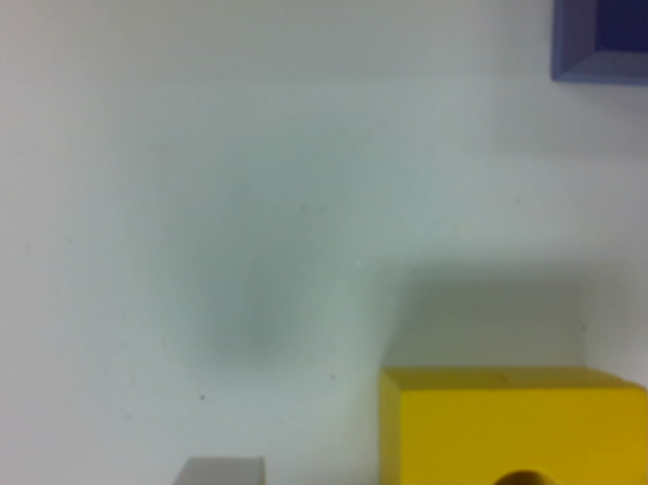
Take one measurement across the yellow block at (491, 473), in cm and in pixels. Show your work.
Actual span ~ 5.3 cm
Endpoints: (383, 473), (646, 473)
Span in the image = 646 - 383 = 263 px
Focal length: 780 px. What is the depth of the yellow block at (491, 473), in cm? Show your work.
Depth = focal length * actual span / span in the image = 780 * 5.3 / 263 = 15.7 cm
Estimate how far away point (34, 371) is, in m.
0.18
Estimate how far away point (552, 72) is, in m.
0.19
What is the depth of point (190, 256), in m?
0.18
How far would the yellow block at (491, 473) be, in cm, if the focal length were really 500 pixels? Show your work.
Depth = focal length * actual span / span in the image = 500 * 5.3 / 263 = 10.1 cm
